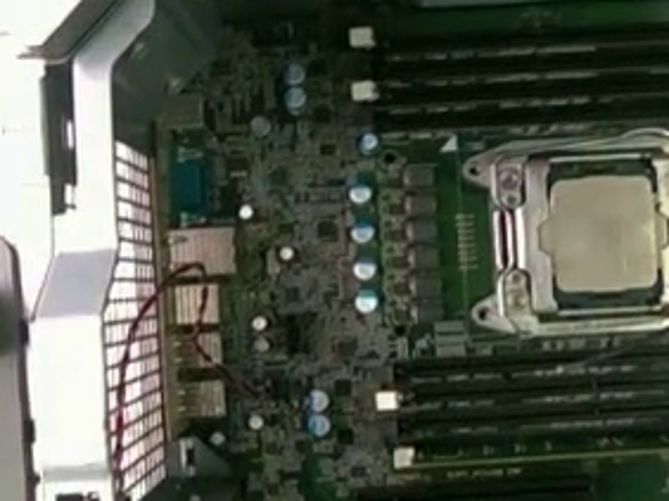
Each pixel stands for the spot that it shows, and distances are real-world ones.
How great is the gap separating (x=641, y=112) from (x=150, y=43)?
195 millimetres

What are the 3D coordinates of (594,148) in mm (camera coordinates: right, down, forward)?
(100, -39, 356)

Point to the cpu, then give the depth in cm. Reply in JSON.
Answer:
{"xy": [606, 236], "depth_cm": 35.0}

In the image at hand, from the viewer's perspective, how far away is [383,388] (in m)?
0.350

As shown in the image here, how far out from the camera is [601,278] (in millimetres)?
349

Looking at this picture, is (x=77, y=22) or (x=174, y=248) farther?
(x=174, y=248)

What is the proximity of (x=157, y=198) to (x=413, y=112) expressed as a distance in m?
0.102

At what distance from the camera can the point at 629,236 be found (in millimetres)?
349

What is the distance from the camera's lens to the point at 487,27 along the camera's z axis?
36.2 centimetres

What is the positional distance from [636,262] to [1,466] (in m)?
0.262

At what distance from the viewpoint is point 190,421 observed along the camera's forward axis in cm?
35.5

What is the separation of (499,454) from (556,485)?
0.025 metres

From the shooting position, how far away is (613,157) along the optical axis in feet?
1.156

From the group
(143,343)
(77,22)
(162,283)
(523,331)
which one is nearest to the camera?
(77,22)

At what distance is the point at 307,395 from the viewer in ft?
1.172

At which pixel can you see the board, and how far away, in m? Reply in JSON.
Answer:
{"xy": [357, 392], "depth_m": 0.360}

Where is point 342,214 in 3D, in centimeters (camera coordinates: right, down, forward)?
(0.4, -1.4, 36.3)

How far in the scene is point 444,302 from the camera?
1.180ft

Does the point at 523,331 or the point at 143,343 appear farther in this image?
the point at 523,331
